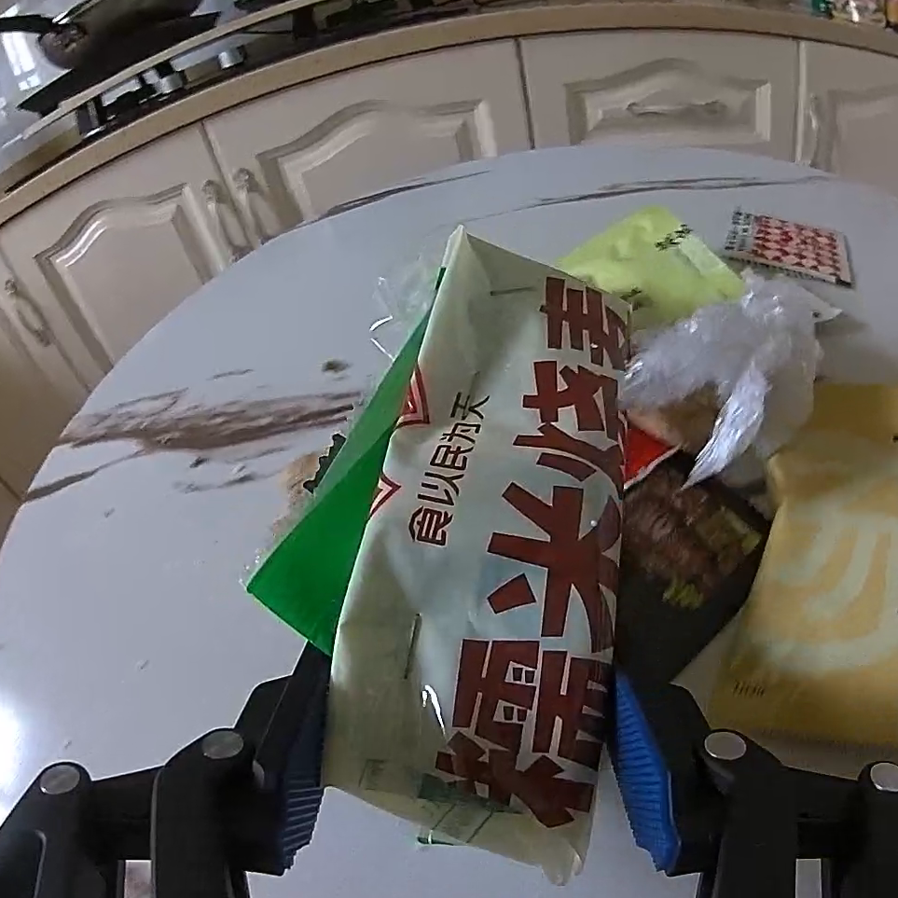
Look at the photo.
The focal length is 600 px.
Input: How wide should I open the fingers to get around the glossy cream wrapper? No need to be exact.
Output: 50 millimeters or so.
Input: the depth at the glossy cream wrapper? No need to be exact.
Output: Maybe 108 millimeters.
